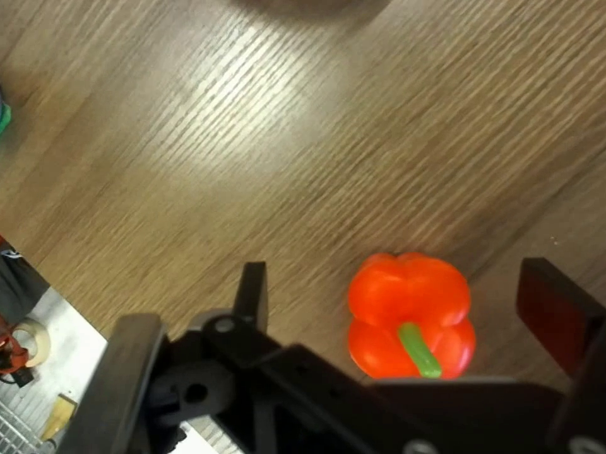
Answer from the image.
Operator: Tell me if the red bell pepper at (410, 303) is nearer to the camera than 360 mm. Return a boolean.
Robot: true
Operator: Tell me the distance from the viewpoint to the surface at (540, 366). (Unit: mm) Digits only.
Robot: 213
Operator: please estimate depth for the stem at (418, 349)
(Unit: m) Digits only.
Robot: 0.170
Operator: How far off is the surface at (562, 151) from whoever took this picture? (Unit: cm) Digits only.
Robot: 19.5
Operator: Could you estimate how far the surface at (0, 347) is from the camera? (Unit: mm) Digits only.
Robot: 993
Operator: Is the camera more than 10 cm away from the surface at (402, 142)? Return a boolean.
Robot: true
